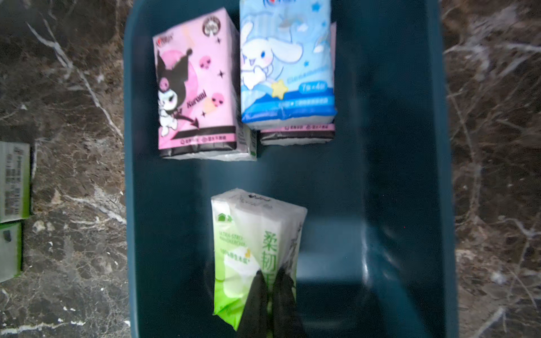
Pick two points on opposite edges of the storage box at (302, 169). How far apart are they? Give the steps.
Physical size ≈ 17.1 cm
Opposite edges: (125, 169), (450, 169)
Size in pixels = 450 - 125 = 325 px
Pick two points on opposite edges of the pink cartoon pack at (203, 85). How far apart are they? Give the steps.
Physical size ≈ 5.0 cm
Opposite edges: (157, 88), (239, 84)
Size in pixels = √((239 - 157)² + (88 - 84)²) = 82 px
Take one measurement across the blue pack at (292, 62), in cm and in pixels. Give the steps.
Physical size ≈ 4.9 cm
Opposite edges: (240, 65), (331, 61)
Size in pixels = √((331 - 240)² + (65 - 61)²) = 91 px
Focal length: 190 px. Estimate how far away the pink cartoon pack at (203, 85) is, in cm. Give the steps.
Depth = focal length × physical size / size in pixels = 190 × 5.0 / 82 = 11.6 cm
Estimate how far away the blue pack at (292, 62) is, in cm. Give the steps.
Depth = focal length × physical size / size in pixels = 190 × 4.9 / 91 = 10.2 cm
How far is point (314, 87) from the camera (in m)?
0.100
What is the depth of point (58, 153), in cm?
20.0
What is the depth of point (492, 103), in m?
0.140
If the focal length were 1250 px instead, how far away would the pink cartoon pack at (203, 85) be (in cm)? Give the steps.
Depth = focal length × physical size / size in pixels = 1250 × 5.0 / 82 = 76.2 cm
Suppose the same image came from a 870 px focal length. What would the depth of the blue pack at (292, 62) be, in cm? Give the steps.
Depth = focal length × physical size / size in pixels = 870 × 4.9 / 91 = 46.8 cm
